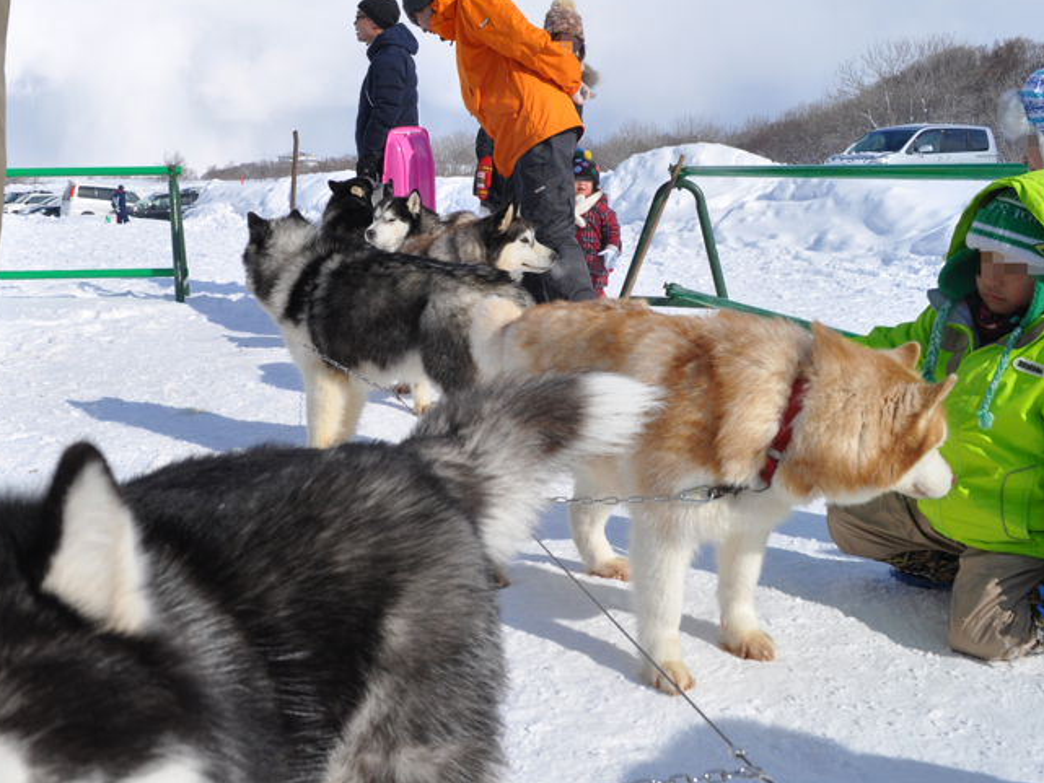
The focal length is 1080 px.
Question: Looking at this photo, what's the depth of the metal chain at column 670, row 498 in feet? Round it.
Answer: 6 ft.

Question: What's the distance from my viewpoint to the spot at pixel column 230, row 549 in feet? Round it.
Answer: 4 ft.

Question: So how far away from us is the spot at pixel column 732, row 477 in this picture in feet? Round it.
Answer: 6 ft.

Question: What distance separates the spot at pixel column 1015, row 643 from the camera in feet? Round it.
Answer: 6 ft.

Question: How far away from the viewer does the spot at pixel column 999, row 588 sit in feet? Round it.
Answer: 6 ft.

